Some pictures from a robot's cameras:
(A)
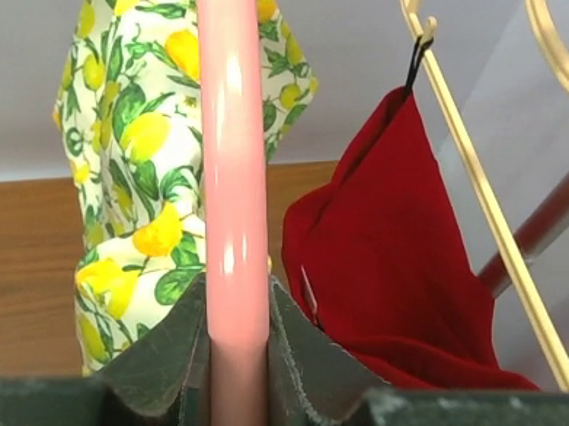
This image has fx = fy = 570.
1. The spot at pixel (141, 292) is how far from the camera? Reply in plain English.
Close to 17.4 cm.
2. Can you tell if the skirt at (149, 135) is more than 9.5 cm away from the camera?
yes
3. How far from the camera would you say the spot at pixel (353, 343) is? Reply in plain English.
I'd estimate 32.0 cm.
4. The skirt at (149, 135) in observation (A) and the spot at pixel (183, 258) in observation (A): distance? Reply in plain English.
Around 4.8 cm.
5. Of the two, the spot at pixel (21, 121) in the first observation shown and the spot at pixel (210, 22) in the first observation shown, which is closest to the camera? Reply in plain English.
The spot at pixel (210, 22) in the first observation shown.
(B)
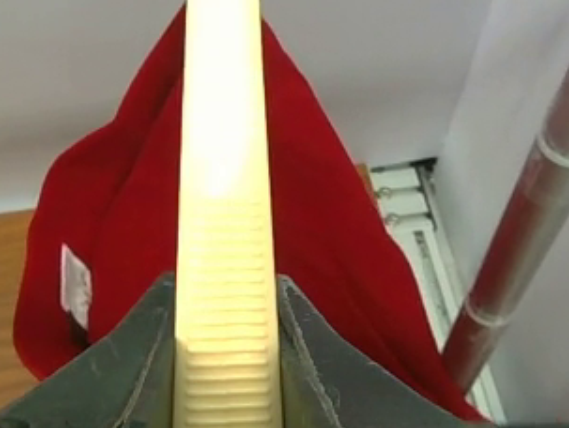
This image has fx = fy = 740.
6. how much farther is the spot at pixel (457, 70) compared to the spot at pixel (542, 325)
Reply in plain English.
Close to 8.8 cm.
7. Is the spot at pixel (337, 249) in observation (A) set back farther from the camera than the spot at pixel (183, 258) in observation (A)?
yes
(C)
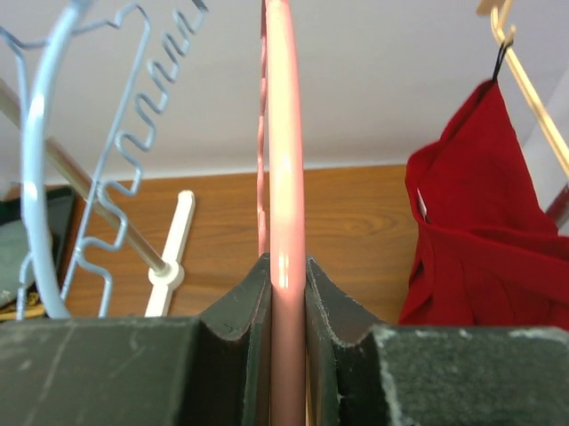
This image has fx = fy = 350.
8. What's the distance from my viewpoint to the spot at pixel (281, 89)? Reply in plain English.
About 12.4 cm.
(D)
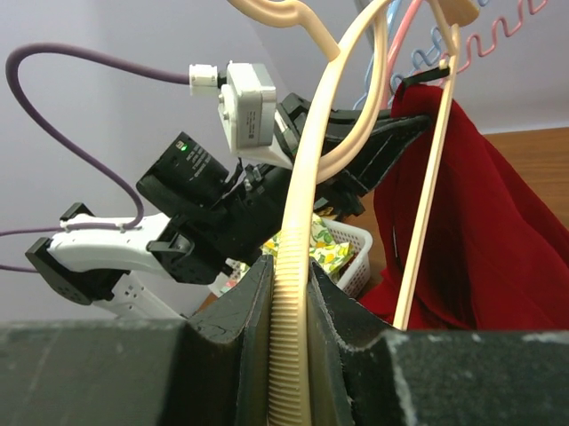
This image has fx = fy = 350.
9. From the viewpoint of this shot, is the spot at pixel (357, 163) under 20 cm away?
no
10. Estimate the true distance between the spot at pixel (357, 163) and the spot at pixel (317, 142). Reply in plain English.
Straight line: 15.8 cm.
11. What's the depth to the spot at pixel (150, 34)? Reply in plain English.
Approximately 84.2 cm.
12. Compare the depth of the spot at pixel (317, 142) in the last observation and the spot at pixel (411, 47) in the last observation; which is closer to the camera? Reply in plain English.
The spot at pixel (317, 142) in the last observation is closer to the camera.
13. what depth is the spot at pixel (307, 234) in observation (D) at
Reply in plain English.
Looks like 12.1 cm.
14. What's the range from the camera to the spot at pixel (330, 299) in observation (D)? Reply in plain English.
9.5 cm.
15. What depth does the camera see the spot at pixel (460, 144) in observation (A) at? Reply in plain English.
I'd say 31.4 cm.
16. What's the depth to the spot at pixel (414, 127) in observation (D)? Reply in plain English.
29.3 cm from the camera.
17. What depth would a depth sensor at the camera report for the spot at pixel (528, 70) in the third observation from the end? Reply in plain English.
About 52.7 cm.
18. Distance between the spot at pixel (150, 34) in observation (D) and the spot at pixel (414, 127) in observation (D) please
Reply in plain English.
Best guess: 79.9 cm.
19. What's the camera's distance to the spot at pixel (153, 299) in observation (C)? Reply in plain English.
61.0 cm.
